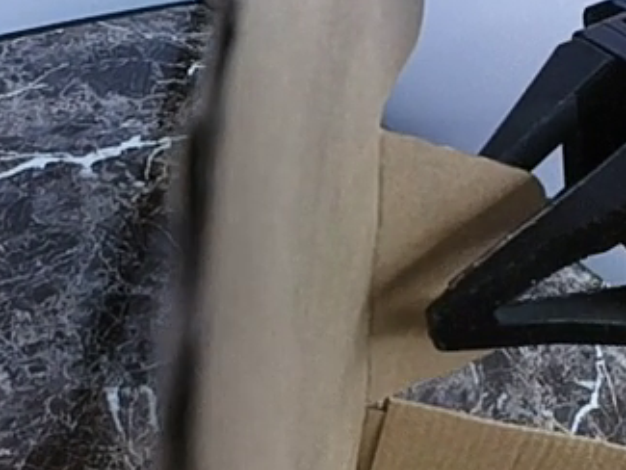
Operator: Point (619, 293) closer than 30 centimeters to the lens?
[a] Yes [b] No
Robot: a
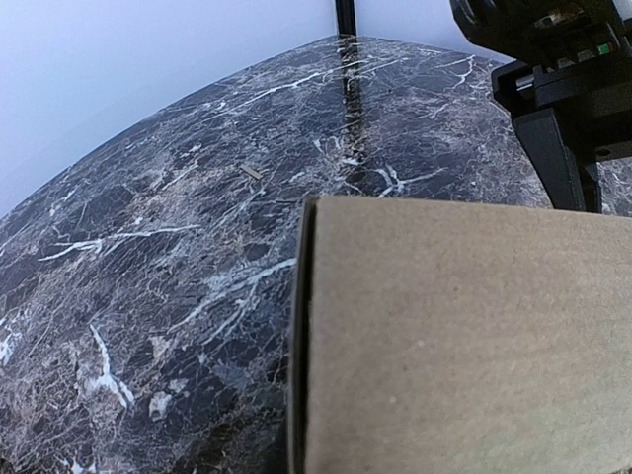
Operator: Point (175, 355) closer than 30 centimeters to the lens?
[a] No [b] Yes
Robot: b
